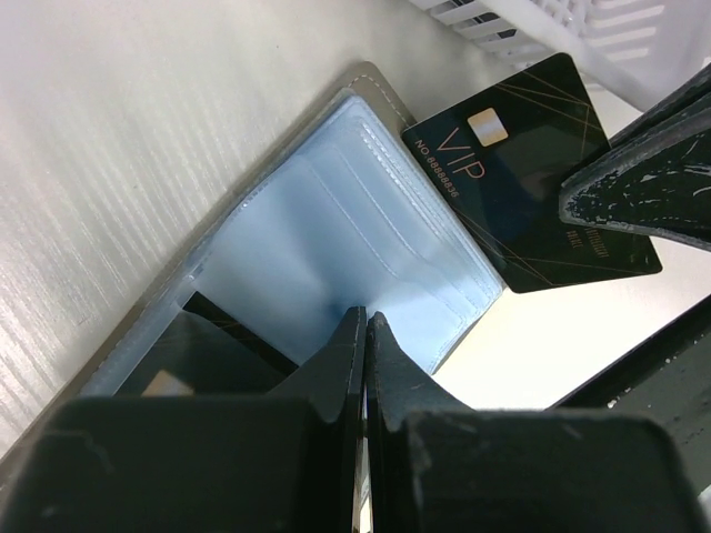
The scene depth at the spot at (24, 396) is 11.9 cm.
The camera is separated from the spot at (539, 132) by 12.4 cm.
The spot at (280, 111) appears at a camera distance of 12.9 cm.
